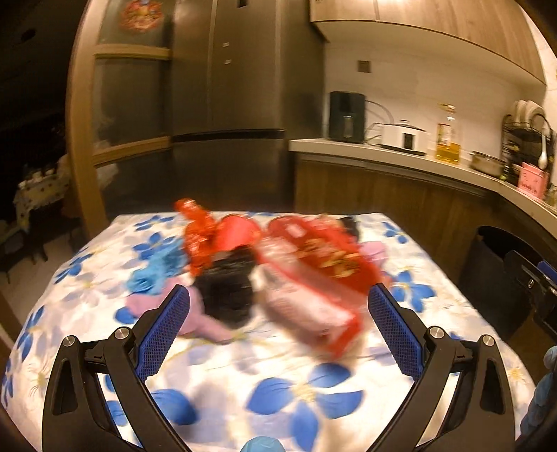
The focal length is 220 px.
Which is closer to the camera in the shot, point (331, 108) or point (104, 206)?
point (104, 206)

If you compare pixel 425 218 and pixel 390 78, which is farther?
pixel 390 78

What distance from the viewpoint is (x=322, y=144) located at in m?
0.871

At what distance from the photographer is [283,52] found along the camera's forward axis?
2.260ft

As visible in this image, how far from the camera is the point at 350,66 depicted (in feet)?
3.593

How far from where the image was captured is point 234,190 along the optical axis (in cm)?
102.0

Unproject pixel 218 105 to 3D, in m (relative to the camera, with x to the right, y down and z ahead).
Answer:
(-0.278, -0.562, 0.873)

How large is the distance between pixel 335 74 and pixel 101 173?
1531mm

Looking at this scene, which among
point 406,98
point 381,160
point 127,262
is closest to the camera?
point 127,262

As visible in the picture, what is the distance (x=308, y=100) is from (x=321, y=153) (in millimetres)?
396

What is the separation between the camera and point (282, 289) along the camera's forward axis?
21.7 centimetres

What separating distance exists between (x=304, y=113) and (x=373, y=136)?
473 millimetres

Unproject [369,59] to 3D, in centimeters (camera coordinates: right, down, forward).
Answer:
(59.6, -109.3, 101.8)

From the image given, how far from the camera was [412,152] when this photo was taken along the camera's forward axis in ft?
2.957

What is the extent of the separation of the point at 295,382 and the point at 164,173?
4.548 ft

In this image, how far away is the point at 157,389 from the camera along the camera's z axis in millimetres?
131

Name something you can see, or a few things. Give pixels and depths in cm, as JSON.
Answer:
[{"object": "red wrapper", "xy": [315, 258], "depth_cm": 22.1}, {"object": "tabletop", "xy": [315, 377], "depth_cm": 16.8}, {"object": "trash", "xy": [267, 268], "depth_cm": 23.3}]

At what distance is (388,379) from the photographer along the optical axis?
15.6 cm
